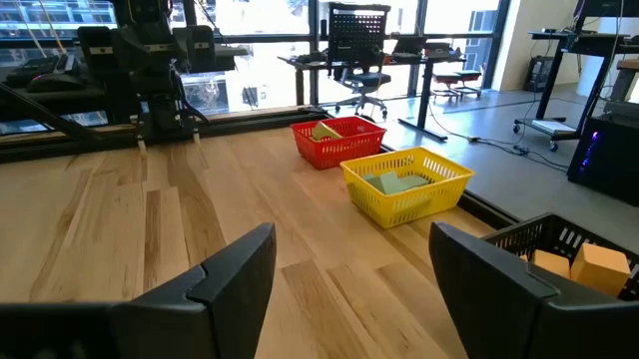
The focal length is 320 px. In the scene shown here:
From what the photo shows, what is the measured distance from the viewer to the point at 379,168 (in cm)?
49.3

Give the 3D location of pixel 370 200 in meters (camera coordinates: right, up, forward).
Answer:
(0.058, -0.026, 0.415)

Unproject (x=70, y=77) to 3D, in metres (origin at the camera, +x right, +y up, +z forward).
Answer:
(-0.669, 0.271, 0.836)

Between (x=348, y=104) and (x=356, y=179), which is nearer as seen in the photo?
(x=356, y=179)

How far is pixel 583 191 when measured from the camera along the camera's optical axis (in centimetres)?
239.3

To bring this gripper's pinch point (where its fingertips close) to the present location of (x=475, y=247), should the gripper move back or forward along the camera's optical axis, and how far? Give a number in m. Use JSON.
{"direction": "back", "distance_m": 0.026}

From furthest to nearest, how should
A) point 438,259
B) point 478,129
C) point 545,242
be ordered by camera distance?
point 478,129 → point 545,242 → point 438,259

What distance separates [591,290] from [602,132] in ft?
10.005

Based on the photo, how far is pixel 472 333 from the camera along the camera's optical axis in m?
0.081

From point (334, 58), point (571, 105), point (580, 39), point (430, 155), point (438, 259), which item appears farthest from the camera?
point (571, 105)

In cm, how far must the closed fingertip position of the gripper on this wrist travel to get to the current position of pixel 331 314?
21.3

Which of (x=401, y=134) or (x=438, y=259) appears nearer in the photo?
(x=438, y=259)

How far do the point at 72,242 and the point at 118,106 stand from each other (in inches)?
23.52

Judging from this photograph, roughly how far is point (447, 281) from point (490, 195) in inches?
98.10

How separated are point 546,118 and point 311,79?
8.907 feet

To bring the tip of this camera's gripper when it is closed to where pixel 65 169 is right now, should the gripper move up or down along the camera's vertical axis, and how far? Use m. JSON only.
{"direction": "up", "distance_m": 0.039}

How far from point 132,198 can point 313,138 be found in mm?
317

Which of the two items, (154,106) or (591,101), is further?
(591,101)

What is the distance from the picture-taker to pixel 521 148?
3.146 m

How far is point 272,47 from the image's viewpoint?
344.1cm

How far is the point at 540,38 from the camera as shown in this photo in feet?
10.571

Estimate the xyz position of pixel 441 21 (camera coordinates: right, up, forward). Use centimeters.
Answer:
(167.5, 230.9, 464.4)

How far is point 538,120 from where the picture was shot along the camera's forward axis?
356.1 centimetres

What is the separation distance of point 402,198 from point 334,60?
2.204 meters

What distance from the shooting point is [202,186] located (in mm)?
508

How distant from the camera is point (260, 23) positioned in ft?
11.066

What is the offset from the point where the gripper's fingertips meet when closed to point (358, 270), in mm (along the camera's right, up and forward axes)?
(25, -78, 237)
